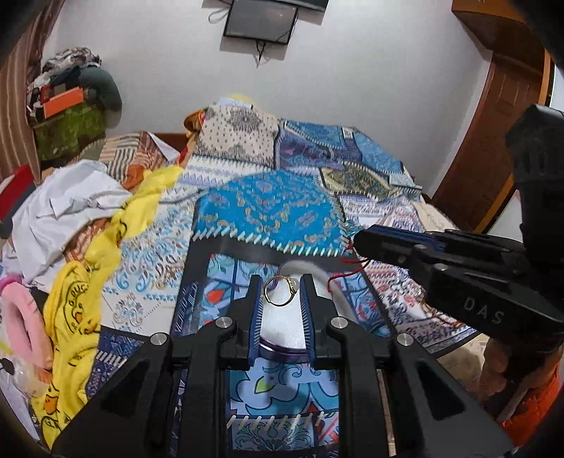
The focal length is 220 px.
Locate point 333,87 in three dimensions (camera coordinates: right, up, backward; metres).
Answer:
(0.355, 0.975, -1.252)

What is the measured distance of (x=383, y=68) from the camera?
3.749 feet

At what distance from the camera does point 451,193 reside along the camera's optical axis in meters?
1.673

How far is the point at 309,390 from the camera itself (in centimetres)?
14.2

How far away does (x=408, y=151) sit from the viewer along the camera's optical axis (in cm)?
166.8

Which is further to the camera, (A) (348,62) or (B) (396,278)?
(A) (348,62)

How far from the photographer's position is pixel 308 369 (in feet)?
0.529

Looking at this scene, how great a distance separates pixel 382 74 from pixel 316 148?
116.5 cm

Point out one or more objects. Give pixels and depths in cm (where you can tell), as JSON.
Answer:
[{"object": "red cord", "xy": [350, 273]}, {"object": "white padded jewelry box", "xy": [286, 331], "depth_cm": 16.8}, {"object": "thin gold ring", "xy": [280, 291]}, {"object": "patchwork blue quilt", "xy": [275, 208], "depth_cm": 32.5}, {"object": "wooden door", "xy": [494, 141]}]

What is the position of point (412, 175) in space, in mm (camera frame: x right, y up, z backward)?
(1307, 524, -1864)

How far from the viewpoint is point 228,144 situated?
0.539 meters

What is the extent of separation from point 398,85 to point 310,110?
0.768m

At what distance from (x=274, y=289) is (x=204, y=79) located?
4.742 ft

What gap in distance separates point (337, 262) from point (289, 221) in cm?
8.9

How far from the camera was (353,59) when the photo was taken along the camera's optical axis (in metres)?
1.103

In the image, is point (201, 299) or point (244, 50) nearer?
point (201, 299)

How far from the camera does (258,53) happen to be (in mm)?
1037

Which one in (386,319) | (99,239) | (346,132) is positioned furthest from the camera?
(346,132)
